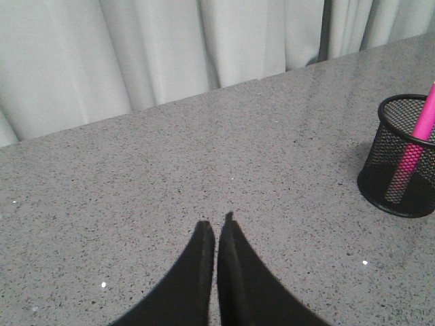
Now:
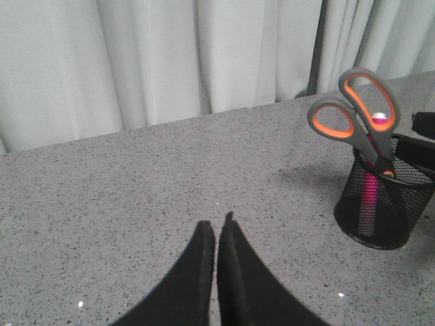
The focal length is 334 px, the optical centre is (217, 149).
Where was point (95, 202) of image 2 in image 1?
[110, 184]
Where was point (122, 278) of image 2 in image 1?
[142, 257]
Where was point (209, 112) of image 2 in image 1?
[218, 85]
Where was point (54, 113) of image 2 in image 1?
[61, 98]
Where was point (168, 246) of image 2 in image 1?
[186, 224]
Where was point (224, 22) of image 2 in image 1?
out of view
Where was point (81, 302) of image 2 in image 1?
[104, 283]
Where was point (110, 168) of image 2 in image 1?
[122, 150]
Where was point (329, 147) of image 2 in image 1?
[345, 113]
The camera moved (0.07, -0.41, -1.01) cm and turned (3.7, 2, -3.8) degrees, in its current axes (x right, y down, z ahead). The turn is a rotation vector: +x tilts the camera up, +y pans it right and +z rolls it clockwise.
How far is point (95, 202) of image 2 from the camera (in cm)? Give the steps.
In image 1: (110, 184)
Lens distortion: small
Without the rotation = (110, 184) rotated by (-3.7, -2, 3.8) degrees = (93, 199)
Disparity in y = 199 - 202 = -3 px, too small to triangulate
Depth: about 39.7 cm
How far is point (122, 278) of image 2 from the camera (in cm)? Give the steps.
In image 1: (142, 257)
Lens distortion: small
Without the rotation = (142, 257) rotated by (-3.7, -2, 3.8) degrees = (120, 277)
Disparity in x = 120 - 122 = -2 px, too small to triangulate
Depth: about 31.9 cm
